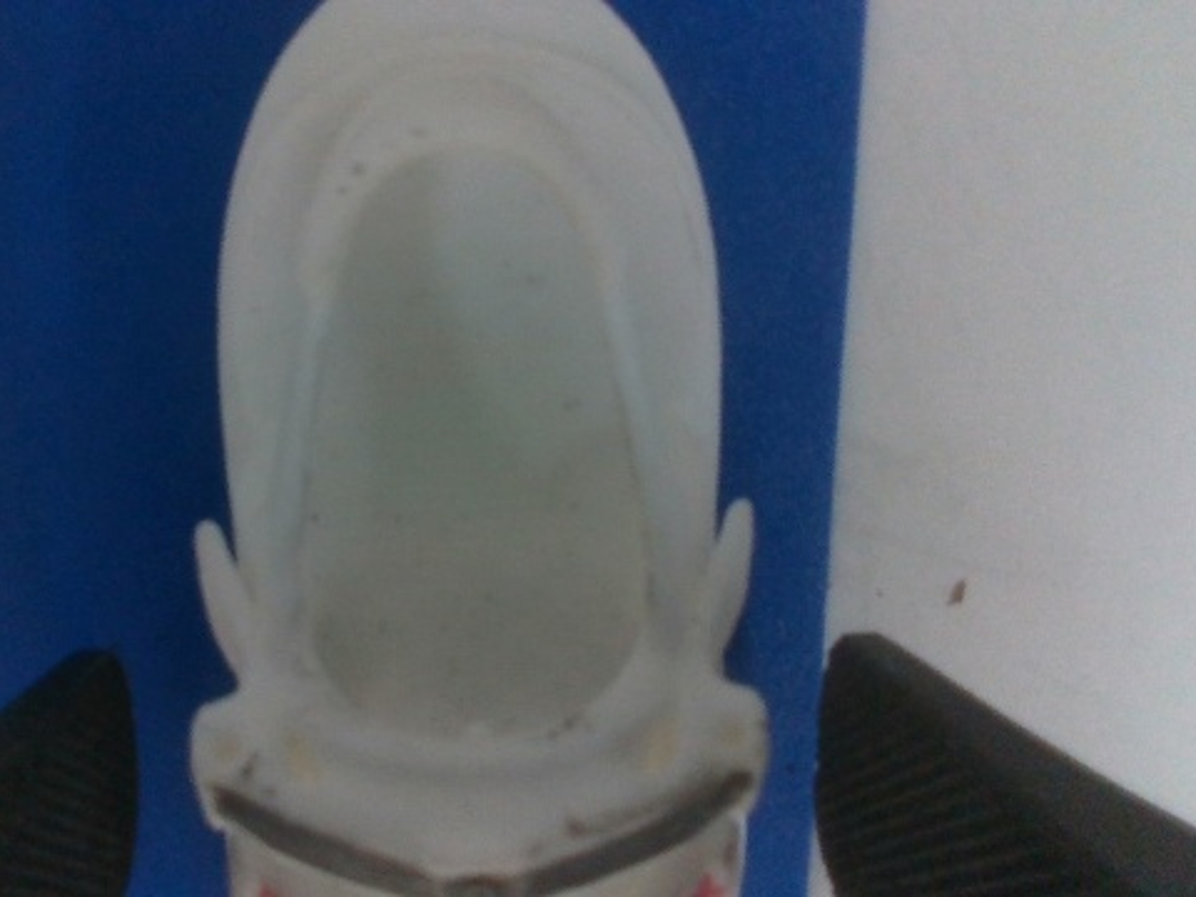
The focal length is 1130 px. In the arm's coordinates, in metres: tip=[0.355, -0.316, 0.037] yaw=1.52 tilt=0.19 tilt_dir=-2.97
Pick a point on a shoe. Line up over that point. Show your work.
Shoe: at (474, 449)
Going straight down, the gripper lands at: (484, 673)
Offset right in the picture ≈ 0.001 m
Offset up in the picture ≈ 0.027 m
Picture right, in the arm's axes = (cos(yaw), sin(yaw)) = (cos(1.52), sin(1.52)) = (0.051, 0.999)
Picture up, in the arm's axes = (-sin(yaw), cos(yaw)) = (-0.999, 0.051)
Move = offset right × picture right + offset up × picture up = 0.001 × (0.051, 0.999) + 0.027 × (-0.999, 0.051) = (-0.027, 0.002) m
Goal = tip + move = (0.355, -0.316) + (-0.027, 0.002) = (0.328, -0.314) m
Length of the move = √((-0.027)² + 0.002²) = 0.027 m
Lined up before moving (within 0.02 m)? 0.027 ≥ 0.02, so no
